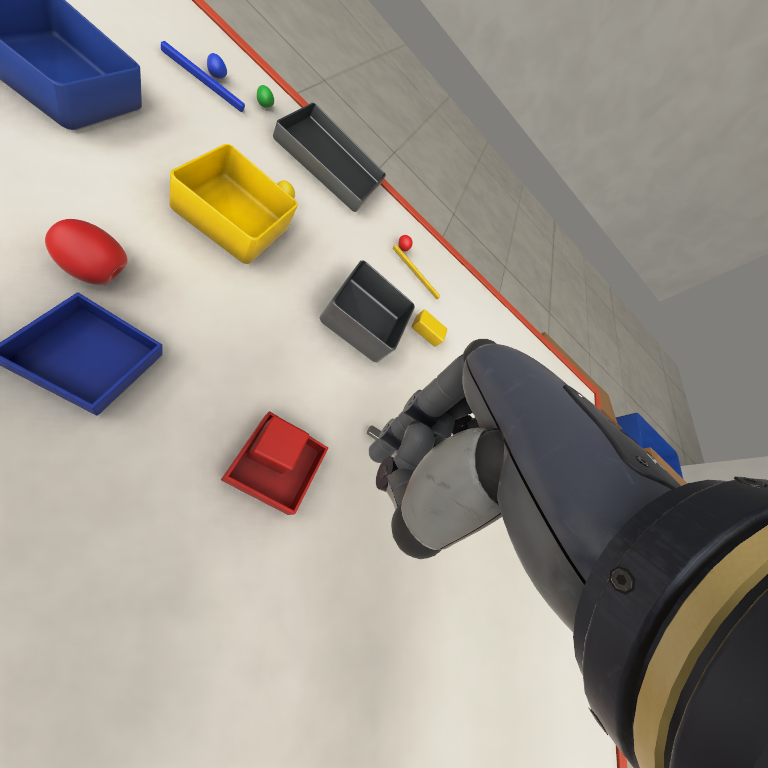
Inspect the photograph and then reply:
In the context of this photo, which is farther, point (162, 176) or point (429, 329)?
point (429, 329)

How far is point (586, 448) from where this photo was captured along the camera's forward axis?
0.077 meters

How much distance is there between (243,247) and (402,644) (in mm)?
460

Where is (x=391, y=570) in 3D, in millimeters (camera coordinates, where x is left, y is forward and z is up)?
(-8, 346, -205)

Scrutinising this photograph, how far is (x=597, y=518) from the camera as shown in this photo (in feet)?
0.212

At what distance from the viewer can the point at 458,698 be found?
33.8cm

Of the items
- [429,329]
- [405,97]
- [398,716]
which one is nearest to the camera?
[398,716]

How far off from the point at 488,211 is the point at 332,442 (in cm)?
307.5

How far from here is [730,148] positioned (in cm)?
394.5

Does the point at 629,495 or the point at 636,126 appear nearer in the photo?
the point at 629,495

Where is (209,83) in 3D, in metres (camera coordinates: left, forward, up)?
(0.242, 0.436, 0.417)

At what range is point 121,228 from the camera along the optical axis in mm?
314

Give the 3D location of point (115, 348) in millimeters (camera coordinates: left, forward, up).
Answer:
(235, 274, 31)

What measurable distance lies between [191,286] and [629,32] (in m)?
5.846

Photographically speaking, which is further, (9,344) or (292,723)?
(292,723)

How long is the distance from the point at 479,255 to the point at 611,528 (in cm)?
264.6

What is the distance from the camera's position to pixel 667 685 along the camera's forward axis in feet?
0.146

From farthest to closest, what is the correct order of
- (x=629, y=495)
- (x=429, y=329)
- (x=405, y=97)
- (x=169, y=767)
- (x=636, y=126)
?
(x=636, y=126)
(x=405, y=97)
(x=429, y=329)
(x=169, y=767)
(x=629, y=495)

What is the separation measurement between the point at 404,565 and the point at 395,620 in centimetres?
5.1

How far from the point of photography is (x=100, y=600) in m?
0.221

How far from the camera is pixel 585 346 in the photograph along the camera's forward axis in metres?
2.951

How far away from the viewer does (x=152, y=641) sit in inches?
8.99

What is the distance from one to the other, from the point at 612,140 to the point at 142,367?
6.122 meters
